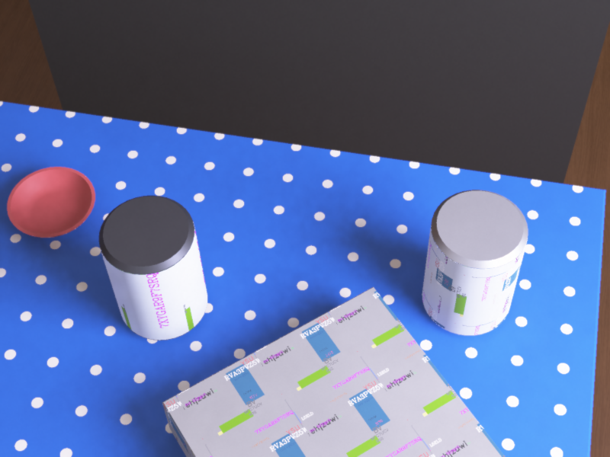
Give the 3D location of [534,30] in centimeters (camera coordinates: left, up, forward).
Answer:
(-27.3, 23.6, 127.7)

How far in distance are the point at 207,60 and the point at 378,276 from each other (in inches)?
24.08

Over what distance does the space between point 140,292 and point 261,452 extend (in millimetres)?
155

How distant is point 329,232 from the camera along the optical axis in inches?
37.52

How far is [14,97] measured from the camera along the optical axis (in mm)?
2286

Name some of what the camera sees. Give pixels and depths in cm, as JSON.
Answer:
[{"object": "bowl", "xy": [51, 202], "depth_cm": 97.4}]

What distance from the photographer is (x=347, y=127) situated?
149.3 cm

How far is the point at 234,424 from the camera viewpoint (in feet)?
2.612

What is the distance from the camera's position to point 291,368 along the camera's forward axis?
2.697 ft

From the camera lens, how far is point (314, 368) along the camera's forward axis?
821mm

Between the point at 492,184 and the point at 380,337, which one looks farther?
the point at 492,184

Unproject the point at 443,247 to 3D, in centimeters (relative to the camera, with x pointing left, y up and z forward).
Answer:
(-10.5, -1.5, 81.1)

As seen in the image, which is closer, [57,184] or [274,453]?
[274,453]

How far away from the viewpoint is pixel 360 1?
4.258 ft

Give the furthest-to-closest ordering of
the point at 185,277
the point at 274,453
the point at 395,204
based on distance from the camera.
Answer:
the point at 395,204
the point at 185,277
the point at 274,453

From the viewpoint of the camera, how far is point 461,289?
32.72 inches

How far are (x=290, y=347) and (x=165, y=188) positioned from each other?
9.16 inches

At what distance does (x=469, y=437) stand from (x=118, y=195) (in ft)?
1.300
